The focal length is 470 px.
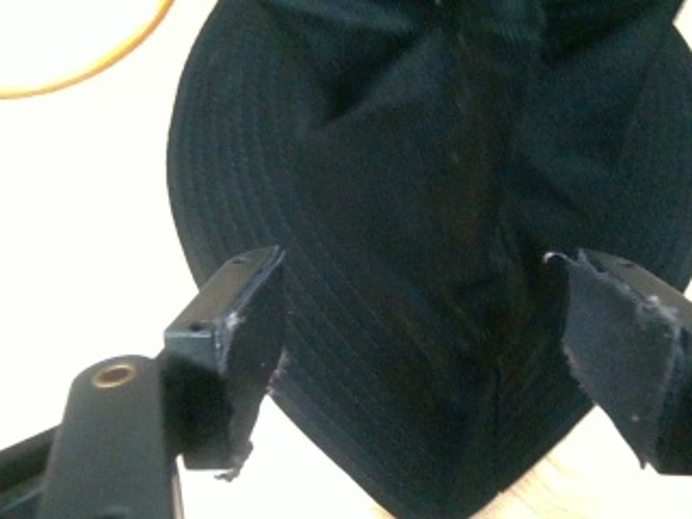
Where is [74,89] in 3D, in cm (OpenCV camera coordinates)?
(-13.4, -8.4, 24.0)

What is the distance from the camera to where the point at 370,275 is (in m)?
0.184

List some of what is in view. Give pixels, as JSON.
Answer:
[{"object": "floppy black fabric bucket hat", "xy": [450, 217]}]

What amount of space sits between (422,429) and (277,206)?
0.343 ft

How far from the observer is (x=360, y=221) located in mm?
183

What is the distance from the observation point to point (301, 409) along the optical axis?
17.7cm

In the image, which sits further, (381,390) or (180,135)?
(180,135)

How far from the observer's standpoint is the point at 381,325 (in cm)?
18.0

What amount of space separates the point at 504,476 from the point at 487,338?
51mm

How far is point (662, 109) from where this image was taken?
20.7 cm

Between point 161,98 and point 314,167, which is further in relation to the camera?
point 161,98

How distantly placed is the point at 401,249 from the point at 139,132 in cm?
14.2

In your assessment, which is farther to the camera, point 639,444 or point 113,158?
point 113,158

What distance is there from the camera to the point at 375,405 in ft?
0.571

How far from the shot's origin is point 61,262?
0.213m

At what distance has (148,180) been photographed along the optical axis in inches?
8.73

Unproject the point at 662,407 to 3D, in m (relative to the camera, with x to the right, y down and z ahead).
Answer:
(0.049, 0.023, 0.069)

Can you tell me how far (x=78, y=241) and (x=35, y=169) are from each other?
0.045 metres
